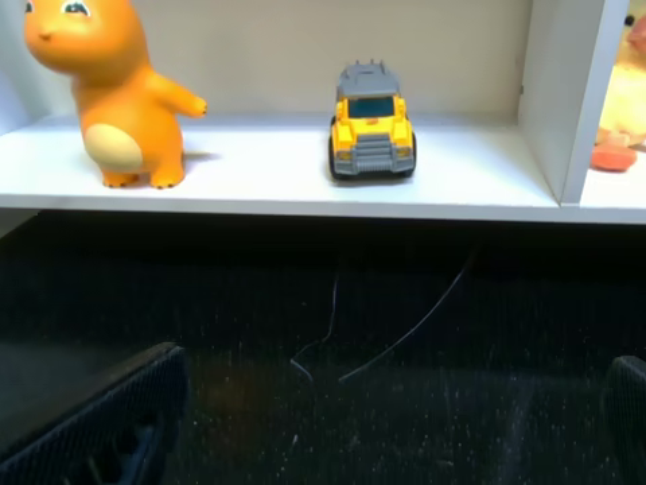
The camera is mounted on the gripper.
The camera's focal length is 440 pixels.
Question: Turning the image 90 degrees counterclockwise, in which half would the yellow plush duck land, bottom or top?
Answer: top

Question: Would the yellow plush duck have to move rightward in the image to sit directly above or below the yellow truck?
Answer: no

